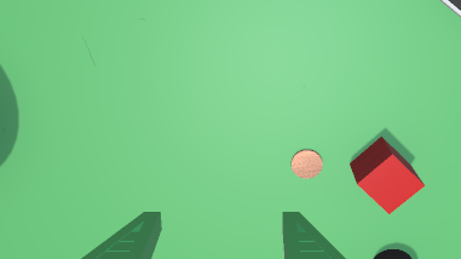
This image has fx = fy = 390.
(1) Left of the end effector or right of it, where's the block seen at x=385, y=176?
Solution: right
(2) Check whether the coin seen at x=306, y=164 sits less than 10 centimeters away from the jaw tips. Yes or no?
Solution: no
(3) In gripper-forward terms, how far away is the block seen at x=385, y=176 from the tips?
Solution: 152 millimeters
